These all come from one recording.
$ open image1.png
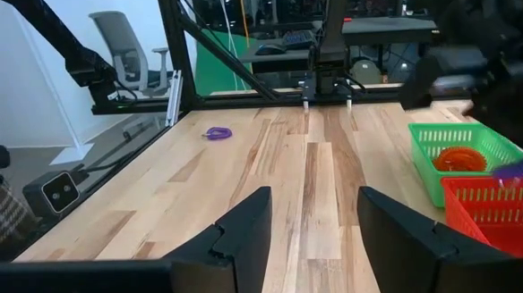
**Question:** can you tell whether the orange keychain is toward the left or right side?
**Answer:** right

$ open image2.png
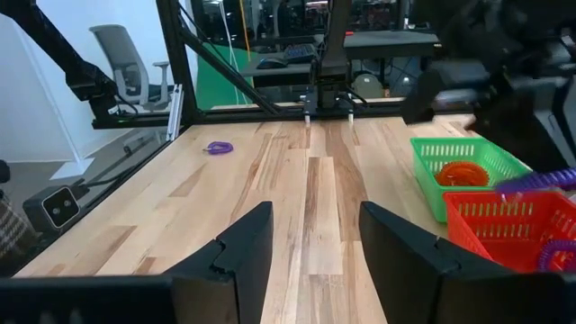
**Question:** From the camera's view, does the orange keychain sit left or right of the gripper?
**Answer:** right

